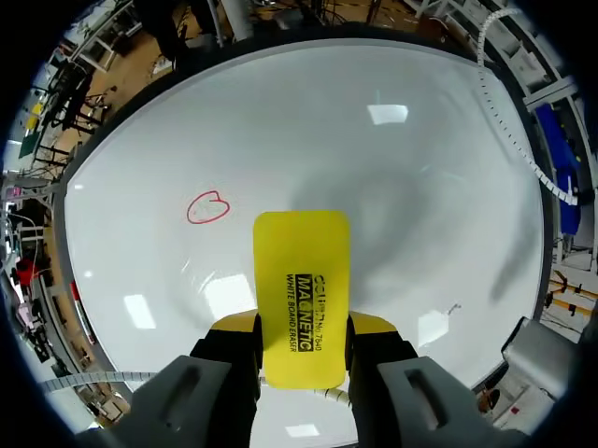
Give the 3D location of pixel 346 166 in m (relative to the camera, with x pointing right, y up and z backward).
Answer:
(0.034, 0.050, -0.151)

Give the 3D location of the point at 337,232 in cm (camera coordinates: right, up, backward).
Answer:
(1.5, -0.2, -8.8)

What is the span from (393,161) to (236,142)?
5.35 inches

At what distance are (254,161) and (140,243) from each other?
15.2 centimetres

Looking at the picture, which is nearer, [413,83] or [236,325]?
[236,325]

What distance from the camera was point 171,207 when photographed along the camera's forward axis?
0.155 m

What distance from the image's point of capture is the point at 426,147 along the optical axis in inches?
5.87

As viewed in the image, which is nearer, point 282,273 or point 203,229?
point 282,273

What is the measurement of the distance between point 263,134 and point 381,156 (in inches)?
4.01

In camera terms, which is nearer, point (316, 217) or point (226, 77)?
point (316, 217)

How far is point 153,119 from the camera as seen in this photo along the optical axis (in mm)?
149

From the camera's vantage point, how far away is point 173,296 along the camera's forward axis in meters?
0.160

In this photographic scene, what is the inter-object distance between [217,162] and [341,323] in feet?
0.503

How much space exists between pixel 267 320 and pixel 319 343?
0.092 ft

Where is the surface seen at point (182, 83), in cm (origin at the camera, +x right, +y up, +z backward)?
(-13.8, 16.6, -14.6)

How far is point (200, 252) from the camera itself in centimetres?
15.7

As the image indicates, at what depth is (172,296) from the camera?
6.29 inches

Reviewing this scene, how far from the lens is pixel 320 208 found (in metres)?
0.153

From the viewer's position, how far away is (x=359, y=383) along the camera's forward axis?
55 mm

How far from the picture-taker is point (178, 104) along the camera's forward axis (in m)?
0.148

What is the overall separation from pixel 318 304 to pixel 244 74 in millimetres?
210
